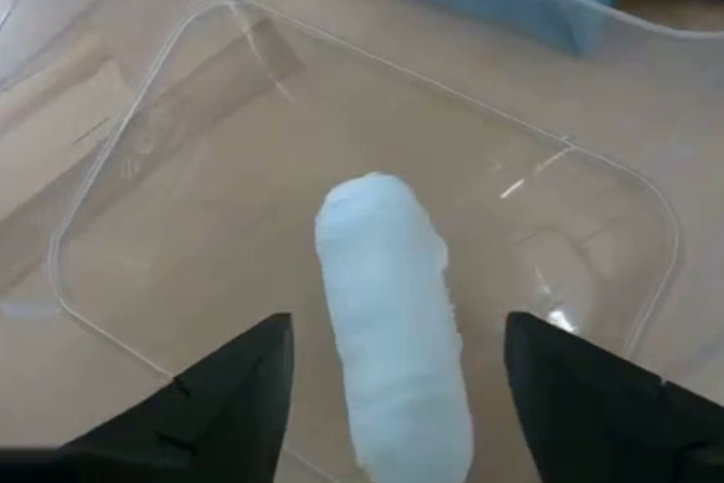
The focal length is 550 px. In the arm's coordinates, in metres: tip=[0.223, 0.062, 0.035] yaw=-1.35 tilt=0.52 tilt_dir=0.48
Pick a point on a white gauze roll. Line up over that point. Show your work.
White gauze roll: pixel (379, 246)
Spot straight below the gripper: (409, 330)
Error right in the picture: about -0.008 m
Error up in the picture: about 0.020 m
Picture right, in the arm's axes = (cos(yaw), sin(yaw)) = (cos(-1.35), sin(-1.35)) = (0.219, -0.976)
Picture up, in the arm's axes = (-sin(yaw), cos(yaw)) = (0.976, 0.219)
Move = error right * picture right + error up * picture up = -0.008 * (0.219, -0.976) + 0.020 * (0.976, 0.219) = (0.018, 0.012) m
Goal = tip + move = (0.223, 0.062) + (0.018, 0.012) = (0.241, 0.074) m
Length of the move = sqrt(0.018^2 + 0.012^2) = 0.022 m
Already lined up (within 0.02 m)? 0.022 >= 0.02, so no
